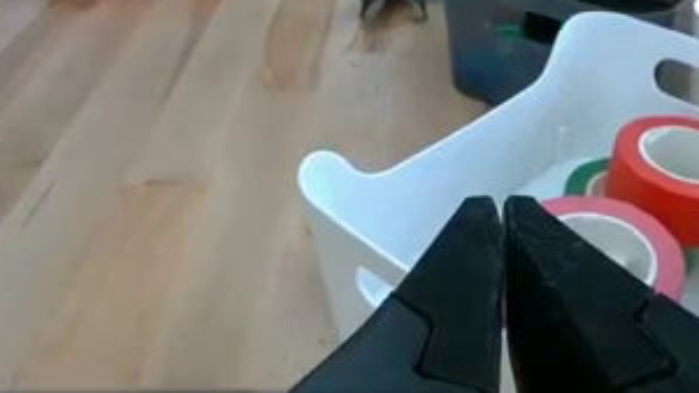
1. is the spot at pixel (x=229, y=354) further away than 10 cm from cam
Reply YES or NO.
YES
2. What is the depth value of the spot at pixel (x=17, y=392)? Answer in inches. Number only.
11.7
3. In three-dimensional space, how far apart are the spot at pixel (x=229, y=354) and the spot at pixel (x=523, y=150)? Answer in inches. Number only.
6.0
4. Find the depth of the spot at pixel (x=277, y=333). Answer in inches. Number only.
12.2
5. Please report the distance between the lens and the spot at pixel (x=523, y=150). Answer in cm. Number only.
33.8
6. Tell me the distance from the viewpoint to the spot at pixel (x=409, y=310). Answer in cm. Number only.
7.3
